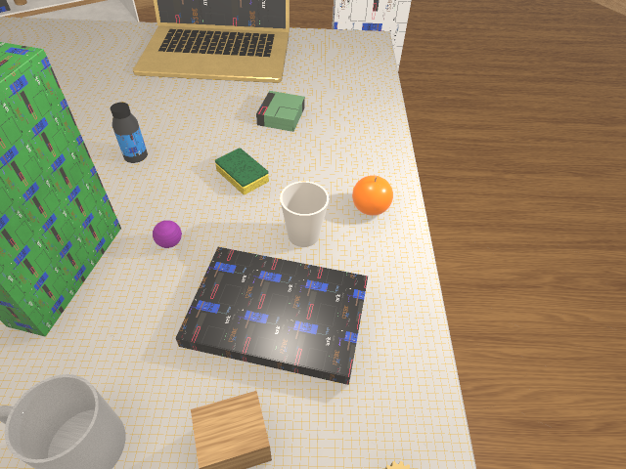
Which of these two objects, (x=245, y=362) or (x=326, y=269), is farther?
(x=326, y=269)

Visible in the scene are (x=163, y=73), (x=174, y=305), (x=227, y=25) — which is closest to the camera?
(x=174, y=305)

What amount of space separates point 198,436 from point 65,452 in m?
0.12

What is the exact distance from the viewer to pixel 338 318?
0.61 m

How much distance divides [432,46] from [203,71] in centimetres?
194.4

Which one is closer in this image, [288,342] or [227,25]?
[288,342]

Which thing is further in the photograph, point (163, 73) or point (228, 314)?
point (163, 73)

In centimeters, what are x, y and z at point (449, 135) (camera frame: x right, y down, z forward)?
(61.1, -44.5, 205.5)

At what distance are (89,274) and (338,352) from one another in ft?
1.26

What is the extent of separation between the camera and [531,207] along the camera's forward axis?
5.812ft

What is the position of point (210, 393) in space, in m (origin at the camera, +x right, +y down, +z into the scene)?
(-0.126, 0.196, 0.564)

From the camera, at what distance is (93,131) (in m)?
0.89

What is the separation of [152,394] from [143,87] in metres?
0.70

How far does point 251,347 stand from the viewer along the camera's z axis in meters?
0.58

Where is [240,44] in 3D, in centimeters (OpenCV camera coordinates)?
(-17.6, -46.0, 110.8)

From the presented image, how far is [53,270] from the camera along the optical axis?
0.59 metres

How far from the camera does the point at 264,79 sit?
101.8 centimetres

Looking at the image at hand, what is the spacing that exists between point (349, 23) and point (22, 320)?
1865 mm

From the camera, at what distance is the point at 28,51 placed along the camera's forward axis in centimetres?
50.1

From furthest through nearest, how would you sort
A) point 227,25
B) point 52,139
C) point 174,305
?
1. point 227,25
2. point 174,305
3. point 52,139

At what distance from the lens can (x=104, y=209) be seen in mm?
677

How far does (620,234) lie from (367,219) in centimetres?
139.9

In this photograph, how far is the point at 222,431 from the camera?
0.48 m
